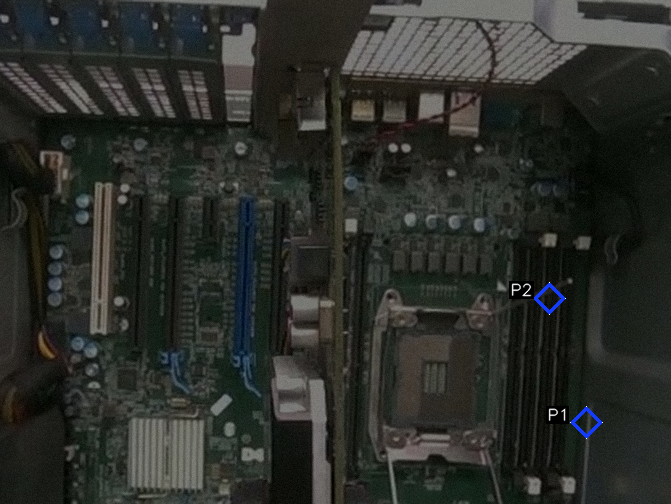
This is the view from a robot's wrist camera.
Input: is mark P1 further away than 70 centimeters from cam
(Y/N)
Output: N.
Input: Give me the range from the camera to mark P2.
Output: 39.3 centimeters.
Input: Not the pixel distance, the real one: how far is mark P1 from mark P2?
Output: 7.7 centimeters.
